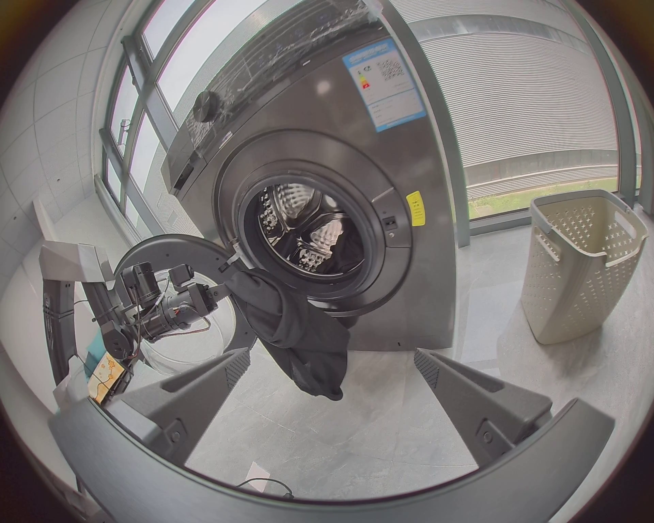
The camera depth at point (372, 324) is 46.0 centimeters.
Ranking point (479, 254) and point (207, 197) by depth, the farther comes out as point (479, 254).
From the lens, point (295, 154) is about 24.6 centimeters away.
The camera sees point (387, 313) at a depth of 40.9 centimeters.
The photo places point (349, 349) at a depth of 60.6 centimeters.
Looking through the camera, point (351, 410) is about 43.9 centimeters away.
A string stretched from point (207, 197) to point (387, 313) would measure 50.9 centimeters.
